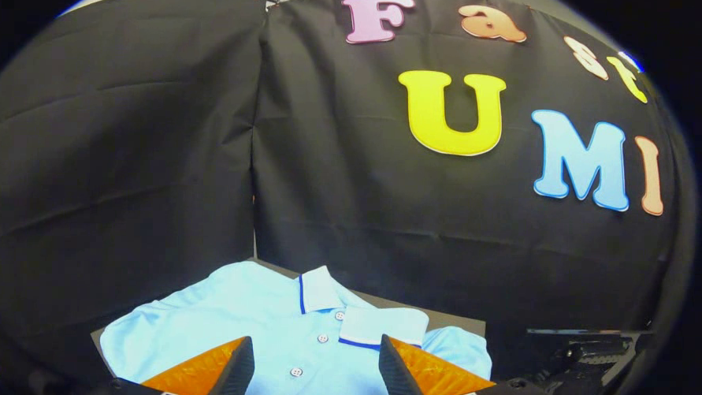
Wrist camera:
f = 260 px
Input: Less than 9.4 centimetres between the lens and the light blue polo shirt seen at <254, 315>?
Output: No.
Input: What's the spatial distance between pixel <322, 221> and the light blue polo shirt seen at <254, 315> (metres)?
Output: 0.591 metres.
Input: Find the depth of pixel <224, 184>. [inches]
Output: 28.2 inches.
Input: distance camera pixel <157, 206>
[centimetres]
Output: 56.2 centimetres.
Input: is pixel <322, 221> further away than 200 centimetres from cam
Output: No.
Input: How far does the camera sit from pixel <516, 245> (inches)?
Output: 25.7 inches.
